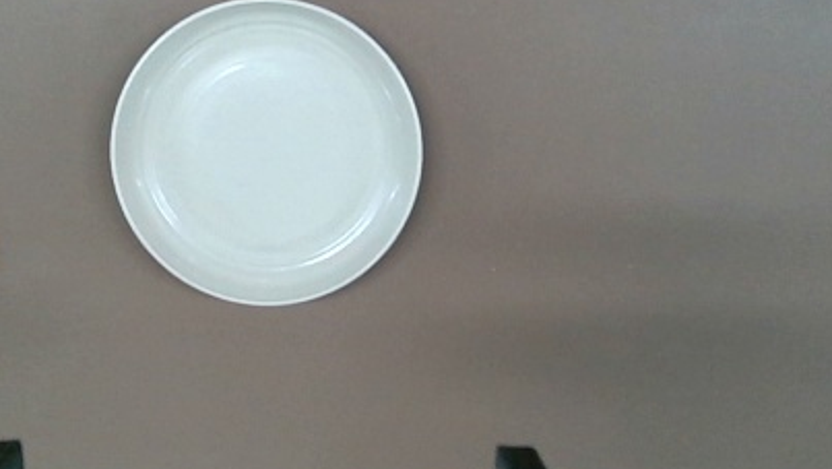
<question>sideways offset the plate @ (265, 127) vs gripper
Give it in centimetres.</question>
<answer>left: 2.1 centimeters</answer>
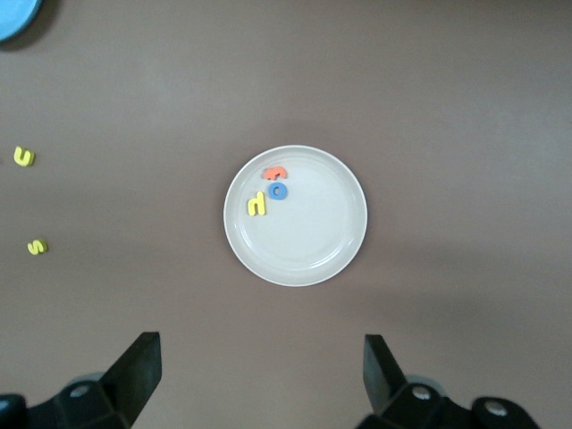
<question>sideways offset the plate @ (295, 216) vs gripper
Give it in centimetres.</question>
<answer>right: 2.4 centimeters</answer>
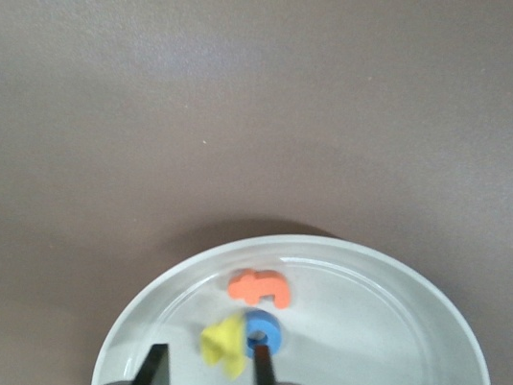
<question>sideways offset the plate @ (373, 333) vs gripper
Give it in centimetres.</question>
<answer>right: 8.3 centimeters</answer>
